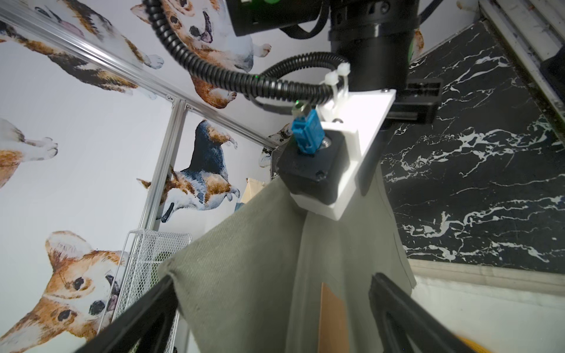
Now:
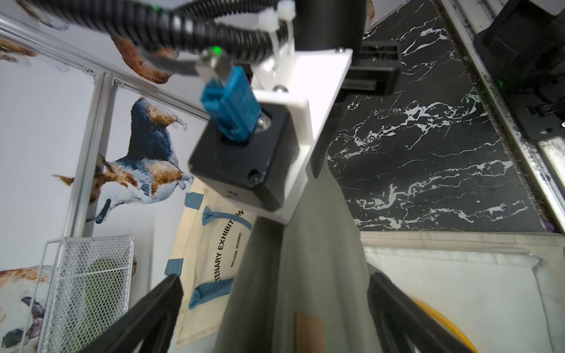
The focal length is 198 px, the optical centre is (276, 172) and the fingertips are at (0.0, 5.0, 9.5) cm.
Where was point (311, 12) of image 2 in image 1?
[362, 64]
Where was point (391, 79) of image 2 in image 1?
[430, 112]
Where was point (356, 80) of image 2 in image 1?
[399, 112]
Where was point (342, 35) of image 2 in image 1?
[387, 79]
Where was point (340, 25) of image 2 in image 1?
[386, 72]
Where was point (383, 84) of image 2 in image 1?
[424, 115]
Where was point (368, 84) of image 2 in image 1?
[411, 115]
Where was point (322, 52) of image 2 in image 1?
[370, 92]
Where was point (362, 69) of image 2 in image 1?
[404, 104]
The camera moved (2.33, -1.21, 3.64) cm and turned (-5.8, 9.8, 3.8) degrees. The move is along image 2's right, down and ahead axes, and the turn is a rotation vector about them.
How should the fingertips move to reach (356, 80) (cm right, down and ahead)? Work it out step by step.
Same point in image 1: (399, 112)
Lens distortion: small
Corrected for the turn = (399, 112) rotated by (5.8, -9.8, -3.8) degrees = (355, 89)
Disparity in y = 89 - 80 = 9 px, too small to triangulate
Depth ≈ 11.2 cm
Right of the camera ≈ 4.5 cm
Down from the camera ≈ -4.9 cm
Offset = (right, down, depth) - fingertips = (4.5, -4.9, 11.2) - (0.0, 5.0, 9.5) = (4.5, -9.9, 1.7) cm
Between the fingers? no
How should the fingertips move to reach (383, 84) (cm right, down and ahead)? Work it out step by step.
Same point in image 1: (424, 115)
Lens distortion: small
Corrected for the turn = (424, 115) rotated by (5.8, -9.8, -3.8) degrees = (377, 92)
Disparity in y = 92 - 84 = 8 px, too small to triangulate
Depth ≈ 11.0 cm
Right of the camera ≈ 6.0 cm
Down from the camera ≈ -4.6 cm
Offset = (right, down, depth) - fingertips = (6.0, -4.6, 11.0) - (0.0, 5.0, 9.5) = (6.0, -9.6, 1.5) cm
Between the fingers? no
